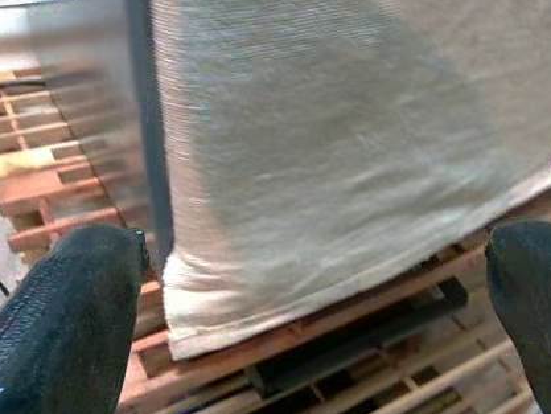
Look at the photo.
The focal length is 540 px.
<question>distance camera the spot at (103, 388)
Answer in a sentence.</question>
<answer>The camera sees the spot at (103, 388) at a depth of 7.9 cm.</answer>
<question>Which has more distance from the camera: the spot at (398, 54) or the spot at (543, 381)? Answer in a sentence.</question>
<answer>Between the spot at (543, 381) and the spot at (398, 54), the more distant from the lens is the spot at (398, 54).</answer>
<question>Quick one: depth of the spot at (360, 32)? Answer in a sentence.</question>
<answer>The camera's distance to the spot at (360, 32) comes out to 25.4 cm.</answer>
<question>What's the length of the vector from the spot at (353, 290) to the spot at (360, 32)? Answer in a sentence.</question>
<answer>In the real scene, the spot at (353, 290) and the spot at (360, 32) are separated by 17.2 cm, point to point.</answer>
<question>Next, the distance between the spot at (543, 381) and the spot at (398, 54). Answer in a sentence.</question>
<answer>The spot at (543, 381) and the spot at (398, 54) are 21.9 cm apart.</answer>
